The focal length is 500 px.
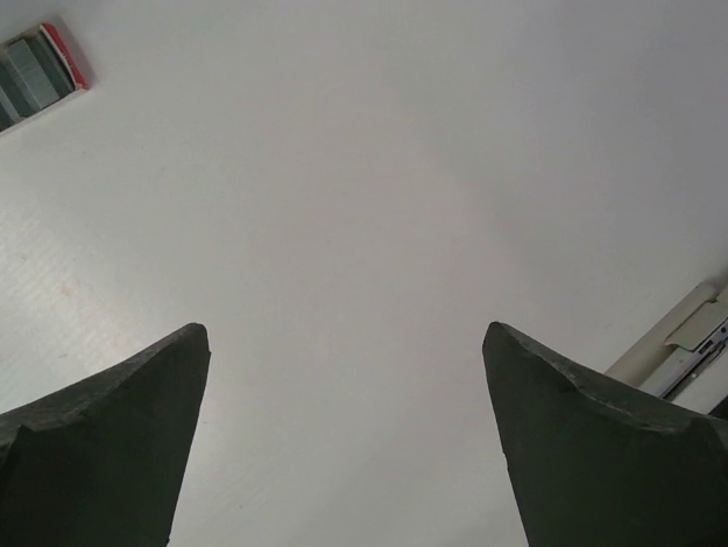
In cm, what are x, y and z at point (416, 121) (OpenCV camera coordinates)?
(3.2, -9.2, 30.5)

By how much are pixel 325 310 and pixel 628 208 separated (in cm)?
21.0

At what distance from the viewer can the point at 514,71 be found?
30.7 cm

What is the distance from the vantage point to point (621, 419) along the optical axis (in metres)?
0.080

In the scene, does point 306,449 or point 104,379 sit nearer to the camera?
point 104,379

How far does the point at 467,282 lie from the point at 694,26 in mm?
213

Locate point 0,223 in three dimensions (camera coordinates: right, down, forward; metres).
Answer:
(-0.214, -0.029, 0.286)

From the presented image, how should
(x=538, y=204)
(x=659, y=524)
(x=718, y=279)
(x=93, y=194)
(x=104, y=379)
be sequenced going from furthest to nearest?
(x=718, y=279) > (x=538, y=204) > (x=93, y=194) > (x=104, y=379) > (x=659, y=524)

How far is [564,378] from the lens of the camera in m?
0.099

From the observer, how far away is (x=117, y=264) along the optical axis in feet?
0.979

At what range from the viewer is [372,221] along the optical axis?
31.3cm

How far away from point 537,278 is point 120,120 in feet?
0.903

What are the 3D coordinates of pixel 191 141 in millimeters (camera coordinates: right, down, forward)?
(-101, -77, 291)

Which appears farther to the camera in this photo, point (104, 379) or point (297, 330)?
point (297, 330)

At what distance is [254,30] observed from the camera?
284mm

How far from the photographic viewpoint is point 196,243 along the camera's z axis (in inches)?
11.89

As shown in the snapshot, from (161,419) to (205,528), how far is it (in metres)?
0.277

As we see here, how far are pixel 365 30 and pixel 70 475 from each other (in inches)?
11.10

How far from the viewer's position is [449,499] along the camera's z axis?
35.6cm

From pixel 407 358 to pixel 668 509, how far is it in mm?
268

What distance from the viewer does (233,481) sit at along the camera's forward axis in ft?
1.093

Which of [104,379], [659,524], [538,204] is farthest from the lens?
[538,204]

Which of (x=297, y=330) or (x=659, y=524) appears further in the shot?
(x=297, y=330)
